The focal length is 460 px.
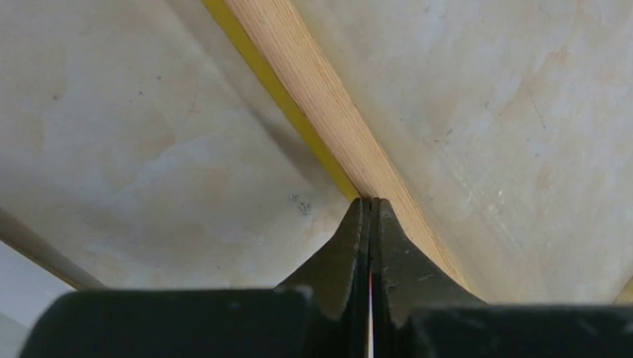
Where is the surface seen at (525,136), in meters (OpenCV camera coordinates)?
(0.096, -0.019, 0.201)

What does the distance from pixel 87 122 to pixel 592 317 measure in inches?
4.89

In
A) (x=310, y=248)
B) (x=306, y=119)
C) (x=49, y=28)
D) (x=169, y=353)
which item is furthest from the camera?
(x=310, y=248)

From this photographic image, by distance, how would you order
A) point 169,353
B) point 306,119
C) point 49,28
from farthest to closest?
point 306,119
point 49,28
point 169,353

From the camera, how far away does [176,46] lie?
12.8cm

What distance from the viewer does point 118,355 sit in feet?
0.109

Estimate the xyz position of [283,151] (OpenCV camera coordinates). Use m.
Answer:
(-0.010, -0.009, 0.151)

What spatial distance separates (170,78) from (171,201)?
0.036 metres

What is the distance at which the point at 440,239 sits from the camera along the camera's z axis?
0.634ft

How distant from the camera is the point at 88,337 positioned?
34 millimetres

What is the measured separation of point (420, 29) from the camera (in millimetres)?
159

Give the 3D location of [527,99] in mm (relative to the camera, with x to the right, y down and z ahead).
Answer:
(95, -36, 195)

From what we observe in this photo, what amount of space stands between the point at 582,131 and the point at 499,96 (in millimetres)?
68

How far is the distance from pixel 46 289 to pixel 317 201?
8.0 centimetres

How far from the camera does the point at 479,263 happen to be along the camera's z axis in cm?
21.2

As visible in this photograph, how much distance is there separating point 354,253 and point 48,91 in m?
0.085

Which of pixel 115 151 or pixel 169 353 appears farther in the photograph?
pixel 115 151

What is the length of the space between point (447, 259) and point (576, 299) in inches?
4.95

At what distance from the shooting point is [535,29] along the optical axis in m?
0.185

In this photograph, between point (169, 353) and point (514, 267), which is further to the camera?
point (514, 267)

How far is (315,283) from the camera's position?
8.4cm

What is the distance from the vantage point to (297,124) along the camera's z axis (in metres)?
0.148
